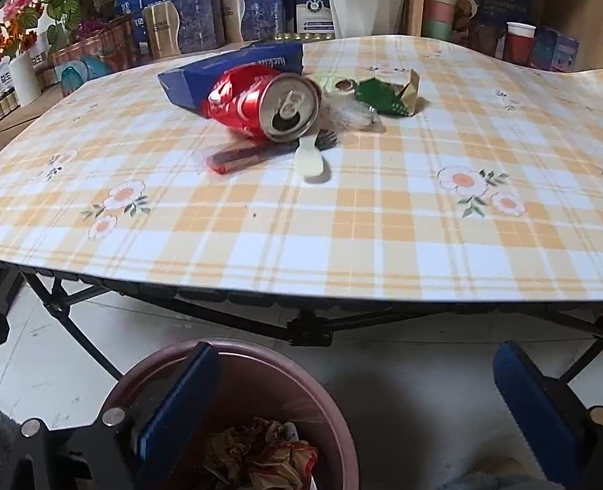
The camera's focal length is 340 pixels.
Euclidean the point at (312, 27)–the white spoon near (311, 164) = 75.3 cm
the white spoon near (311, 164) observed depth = 24.3 cm
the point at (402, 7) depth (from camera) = 55.7 cm
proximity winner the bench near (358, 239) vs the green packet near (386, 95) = The bench
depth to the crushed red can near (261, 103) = 23.5 cm
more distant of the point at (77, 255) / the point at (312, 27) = The point at (312, 27)
